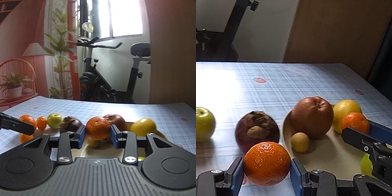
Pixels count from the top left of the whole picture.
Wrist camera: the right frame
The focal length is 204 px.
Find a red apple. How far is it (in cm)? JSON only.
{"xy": [312, 117], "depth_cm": 28.3}
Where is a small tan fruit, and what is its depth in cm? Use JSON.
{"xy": [300, 143], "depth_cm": 27.1}
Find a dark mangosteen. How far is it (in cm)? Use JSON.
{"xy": [257, 130], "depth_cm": 23.7}
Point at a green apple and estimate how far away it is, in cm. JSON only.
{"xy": [199, 124], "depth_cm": 24.6}
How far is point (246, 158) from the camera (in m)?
0.14
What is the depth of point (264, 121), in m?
0.25
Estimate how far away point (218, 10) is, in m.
1.17
